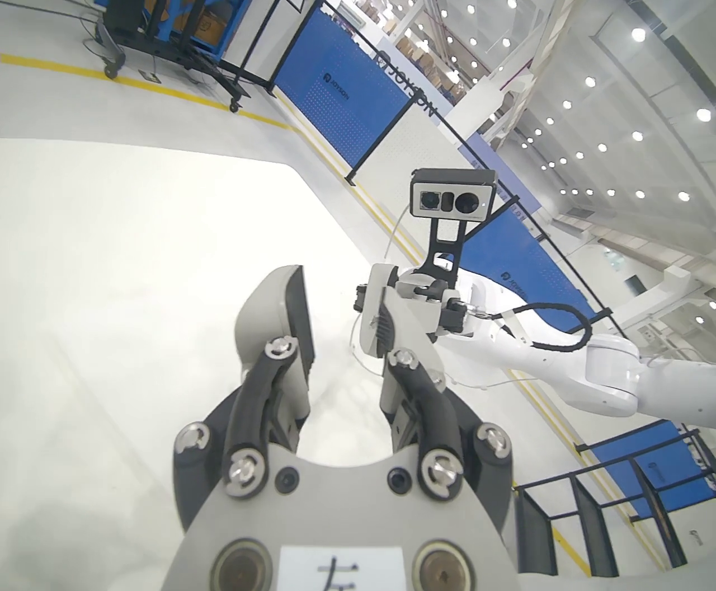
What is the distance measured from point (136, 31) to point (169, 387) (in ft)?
7.549

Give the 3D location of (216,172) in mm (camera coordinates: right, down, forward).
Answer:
(-221, -208, 441)

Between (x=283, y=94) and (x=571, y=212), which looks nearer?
(x=283, y=94)

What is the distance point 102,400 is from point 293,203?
1.536ft

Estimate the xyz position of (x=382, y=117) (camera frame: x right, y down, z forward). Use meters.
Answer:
(0.366, -1.860, 2.743)

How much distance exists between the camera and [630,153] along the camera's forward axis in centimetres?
371.5

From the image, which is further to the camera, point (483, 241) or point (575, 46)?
point (575, 46)

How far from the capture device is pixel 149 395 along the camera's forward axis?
0.220 m

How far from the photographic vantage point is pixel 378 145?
2.878 metres

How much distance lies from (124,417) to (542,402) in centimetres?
472.4

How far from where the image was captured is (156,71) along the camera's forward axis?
5.524ft

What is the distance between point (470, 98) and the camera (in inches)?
153.98

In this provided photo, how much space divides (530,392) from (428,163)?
10.788 ft

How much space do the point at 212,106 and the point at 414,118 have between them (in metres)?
1.875

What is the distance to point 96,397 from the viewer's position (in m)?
0.194

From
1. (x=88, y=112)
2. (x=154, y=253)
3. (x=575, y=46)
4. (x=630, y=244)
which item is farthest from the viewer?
(x=630, y=244)

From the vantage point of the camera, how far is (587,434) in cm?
350.4

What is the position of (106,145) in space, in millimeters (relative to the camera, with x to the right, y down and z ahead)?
(-306, -190, 316)

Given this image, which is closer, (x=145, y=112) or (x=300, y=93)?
(x=145, y=112)

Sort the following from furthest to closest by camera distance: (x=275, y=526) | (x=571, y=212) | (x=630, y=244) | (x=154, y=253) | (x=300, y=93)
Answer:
(x=571, y=212) > (x=630, y=244) > (x=300, y=93) > (x=154, y=253) > (x=275, y=526)

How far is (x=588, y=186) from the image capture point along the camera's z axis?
16.624 ft

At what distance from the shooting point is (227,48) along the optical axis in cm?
232.8

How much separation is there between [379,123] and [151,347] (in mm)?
3195
